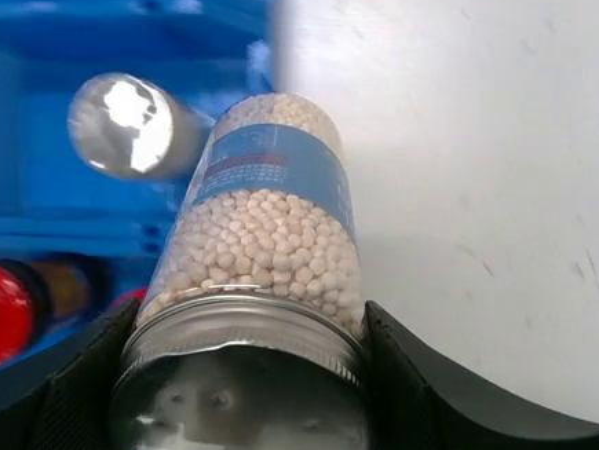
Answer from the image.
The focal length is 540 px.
The distance from the tall pale bottle at (x=260, y=245) to the point at (x=77, y=4) is 286 mm.
The camera is separated from the tall pale bottle at (x=260, y=245) by 127 mm.
As for the point at (x=328, y=196) and the point at (x=390, y=368), the farther away is the point at (x=328, y=196).
The distance from the camera to the point at (x=77, y=4) is 337 mm.
